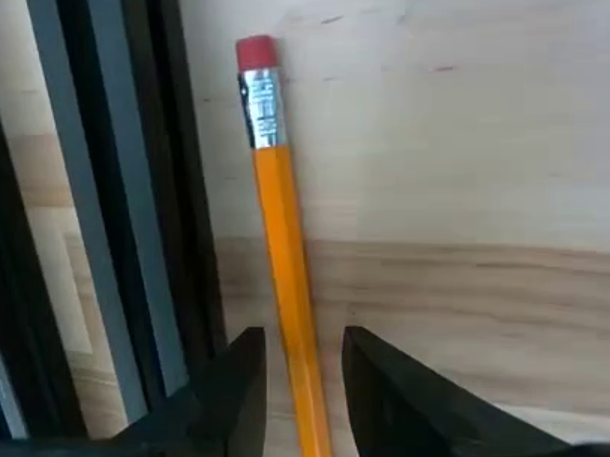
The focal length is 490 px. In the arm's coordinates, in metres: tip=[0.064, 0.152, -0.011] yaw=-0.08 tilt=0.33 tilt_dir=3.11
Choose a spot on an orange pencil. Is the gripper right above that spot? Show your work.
Orange pencil: at (288, 261)
Spot straight below the gripper: (308, 350)
Offset right in the image ≈ -0.005 m
Offset up in the image ≈ 0.022 m
Image right, in the arm's axes = (cos(yaw), sin(yaw)) = (cos(-0.08), sin(-0.08)) = (0.997, -0.080)
Image up, in the arm's axes = (-sin(yaw), cos(yaw)) = (0.080, 0.997)
Move = offset right × image right + offset up × image up = -0.005 × (0.997, -0.080) + 0.022 × (0.080, 0.997) = (-0.003, 0.022) m
Goal = tip + move = (0.064, 0.152) + (-0.003, 0.022) = (0.061, 0.174) m
Length of the move = √((-0.003)² + 0.022²) = 0.022 m
Lined up (within 0.02 m)? 0.022 ≥ 0.02, so no
